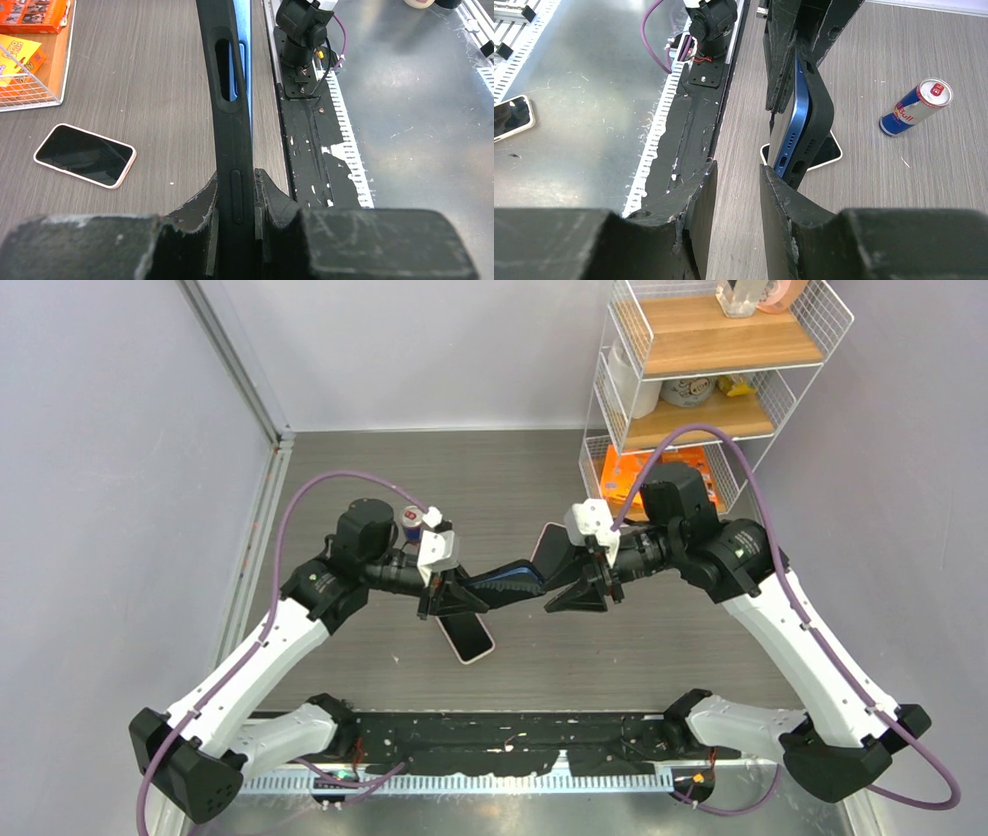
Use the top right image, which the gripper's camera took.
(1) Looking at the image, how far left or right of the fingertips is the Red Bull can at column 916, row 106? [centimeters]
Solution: It comes to 29.0 cm right.
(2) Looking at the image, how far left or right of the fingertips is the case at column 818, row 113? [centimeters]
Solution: It comes to 4.1 cm right.
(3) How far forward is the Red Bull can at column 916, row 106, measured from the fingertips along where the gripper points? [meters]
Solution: Approx. 0.224 m.
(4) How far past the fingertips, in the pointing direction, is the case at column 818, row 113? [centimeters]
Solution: 0.8 cm forward.
